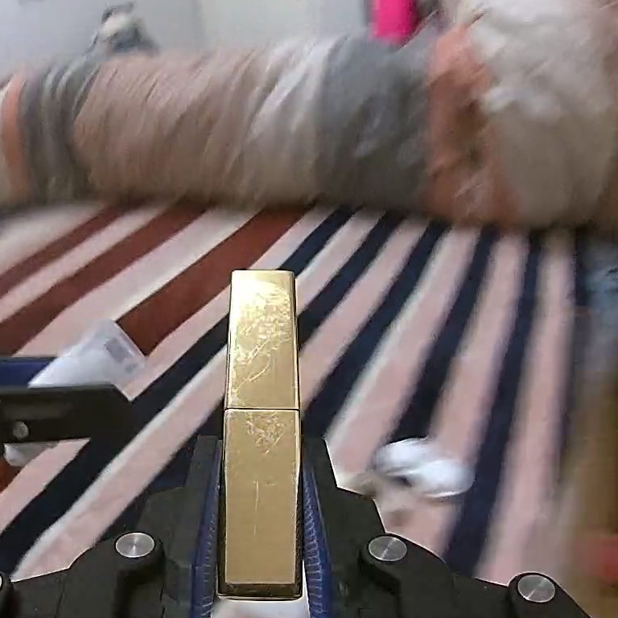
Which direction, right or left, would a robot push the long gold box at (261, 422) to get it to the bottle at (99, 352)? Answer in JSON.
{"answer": "left"}
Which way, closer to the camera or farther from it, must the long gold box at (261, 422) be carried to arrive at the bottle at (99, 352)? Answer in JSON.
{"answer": "farther"}
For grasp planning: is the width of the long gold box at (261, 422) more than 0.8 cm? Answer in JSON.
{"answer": true}
